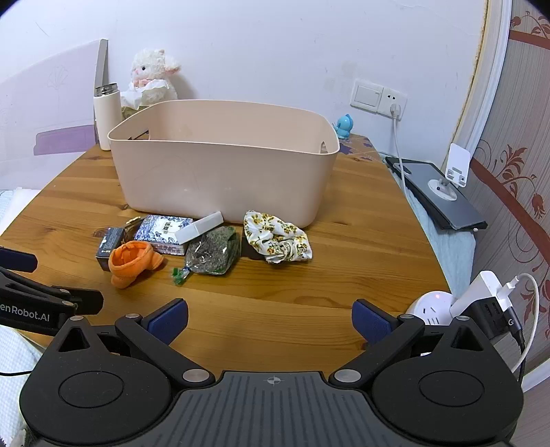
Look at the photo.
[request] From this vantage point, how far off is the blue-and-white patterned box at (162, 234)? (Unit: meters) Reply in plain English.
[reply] In this image, the depth of the blue-and-white patterned box at (162, 234) is roughly 0.274 meters.
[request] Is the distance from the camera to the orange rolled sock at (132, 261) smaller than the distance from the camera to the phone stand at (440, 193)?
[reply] yes
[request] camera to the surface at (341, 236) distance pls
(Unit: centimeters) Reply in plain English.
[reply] The surface at (341, 236) has a depth from the camera of 34.5 centimeters.
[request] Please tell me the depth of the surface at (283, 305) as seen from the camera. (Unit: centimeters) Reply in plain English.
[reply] Looking through the camera, the surface at (283, 305) is about 25.4 centimeters away.
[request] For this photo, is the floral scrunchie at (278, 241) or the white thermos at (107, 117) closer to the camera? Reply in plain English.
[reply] Measured from the camera, the closer of the floral scrunchie at (278, 241) and the white thermos at (107, 117) is the floral scrunchie.
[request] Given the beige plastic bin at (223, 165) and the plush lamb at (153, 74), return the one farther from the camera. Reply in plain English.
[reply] Of the beige plastic bin at (223, 165) and the plush lamb at (153, 74), the camera is farther from the plush lamb.
